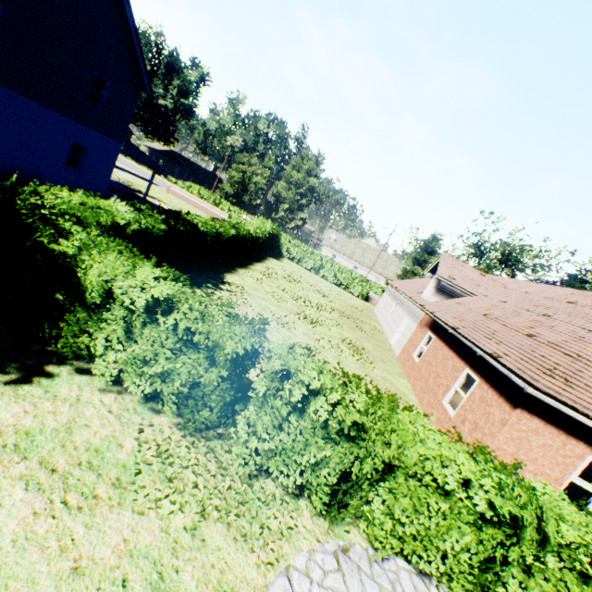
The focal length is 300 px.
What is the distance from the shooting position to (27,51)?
11.8 m

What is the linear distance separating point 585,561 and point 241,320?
6536mm

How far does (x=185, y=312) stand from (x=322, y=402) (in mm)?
2719

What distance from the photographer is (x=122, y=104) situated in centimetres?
1662

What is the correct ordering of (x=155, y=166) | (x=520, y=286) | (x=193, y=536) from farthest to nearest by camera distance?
(x=155, y=166)
(x=520, y=286)
(x=193, y=536)

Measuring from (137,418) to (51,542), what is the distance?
202 cm

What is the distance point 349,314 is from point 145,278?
64.8 ft

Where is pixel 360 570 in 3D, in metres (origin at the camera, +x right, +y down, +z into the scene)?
(1.00, 4.27, 4.61)

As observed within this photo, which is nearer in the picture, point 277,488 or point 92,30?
point 277,488

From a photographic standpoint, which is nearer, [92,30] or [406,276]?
[92,30]

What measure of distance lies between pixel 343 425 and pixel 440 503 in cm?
202

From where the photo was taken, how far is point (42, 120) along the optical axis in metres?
13.5

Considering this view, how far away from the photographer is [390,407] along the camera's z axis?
211 inches

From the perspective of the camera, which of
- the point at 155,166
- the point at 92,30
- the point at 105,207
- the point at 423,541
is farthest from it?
the point at 155,166

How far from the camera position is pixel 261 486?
16.6 feet

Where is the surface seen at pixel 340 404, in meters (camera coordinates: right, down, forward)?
(0.73, 1.77, 4.83)

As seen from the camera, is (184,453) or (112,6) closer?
(184,453)

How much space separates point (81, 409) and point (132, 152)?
19124 millimetres

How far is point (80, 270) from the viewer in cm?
509

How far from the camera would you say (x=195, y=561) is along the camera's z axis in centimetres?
367

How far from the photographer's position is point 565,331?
10117 millimetres

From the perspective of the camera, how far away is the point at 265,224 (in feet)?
97.4

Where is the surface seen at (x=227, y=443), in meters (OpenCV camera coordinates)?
(-1.28, 2.75, 5.52)
